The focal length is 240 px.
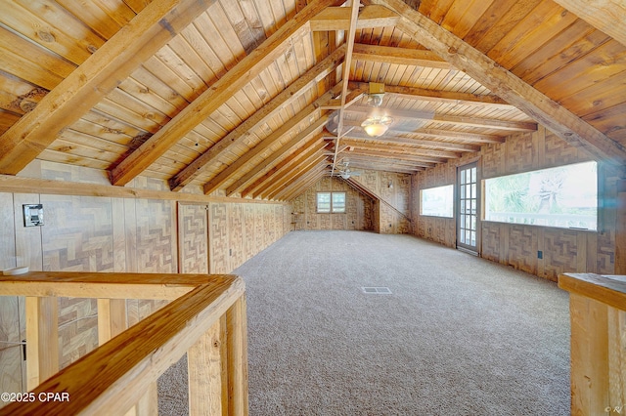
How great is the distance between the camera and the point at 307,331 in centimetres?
221

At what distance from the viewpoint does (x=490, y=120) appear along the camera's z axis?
371cm

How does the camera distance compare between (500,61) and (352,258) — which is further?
(352,258)

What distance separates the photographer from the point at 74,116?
4.01 feet

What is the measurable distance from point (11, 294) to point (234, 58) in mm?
1762

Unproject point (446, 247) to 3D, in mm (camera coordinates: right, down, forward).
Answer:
(3630, 1077, 6395)

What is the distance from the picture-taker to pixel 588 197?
3102mm

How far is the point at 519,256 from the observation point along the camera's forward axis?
4.15 m

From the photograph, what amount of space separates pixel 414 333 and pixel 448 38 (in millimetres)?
2407

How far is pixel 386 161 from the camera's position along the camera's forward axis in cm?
762

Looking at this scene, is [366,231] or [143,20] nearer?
[143,20]

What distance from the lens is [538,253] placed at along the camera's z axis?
379 centimetres

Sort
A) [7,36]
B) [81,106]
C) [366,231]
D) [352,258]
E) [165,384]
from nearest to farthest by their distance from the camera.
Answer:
1. [7,36]
2. [81,106]
3. [165,384]
4. [352,258]
5. [366,231]

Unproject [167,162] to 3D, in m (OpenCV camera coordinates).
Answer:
(-1.45, -0.45, 2.35)

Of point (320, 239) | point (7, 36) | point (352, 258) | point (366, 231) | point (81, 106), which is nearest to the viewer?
point (7, 36)

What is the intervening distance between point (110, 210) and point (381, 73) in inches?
123

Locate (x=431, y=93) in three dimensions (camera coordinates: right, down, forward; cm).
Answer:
(154, -149, 304)

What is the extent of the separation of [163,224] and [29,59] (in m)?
1.79

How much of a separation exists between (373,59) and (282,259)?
13.4ft

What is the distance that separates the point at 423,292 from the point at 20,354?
12.0 ft

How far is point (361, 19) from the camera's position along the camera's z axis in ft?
5.50

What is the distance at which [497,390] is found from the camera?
59.6 inches

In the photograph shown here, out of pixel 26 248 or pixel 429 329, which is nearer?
pixel 26 248
